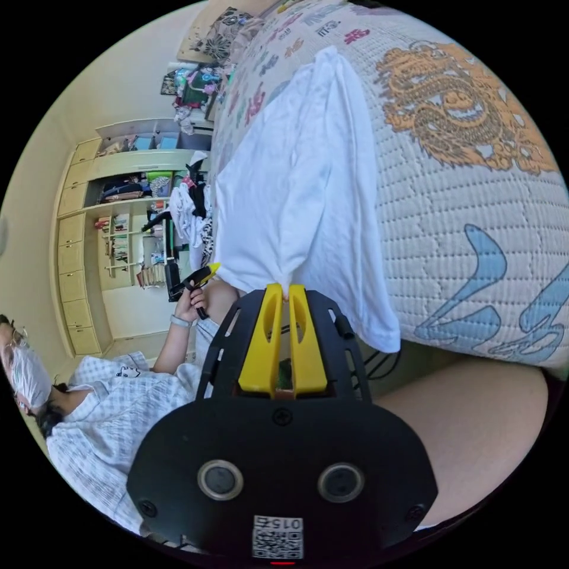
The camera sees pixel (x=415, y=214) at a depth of 78 mm.
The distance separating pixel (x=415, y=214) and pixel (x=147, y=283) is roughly 2508 mm.
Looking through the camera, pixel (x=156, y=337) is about 2104 mm away.
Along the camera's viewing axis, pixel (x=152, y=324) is 2211 mm out.
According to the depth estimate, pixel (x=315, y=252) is 162 mm from the camera.
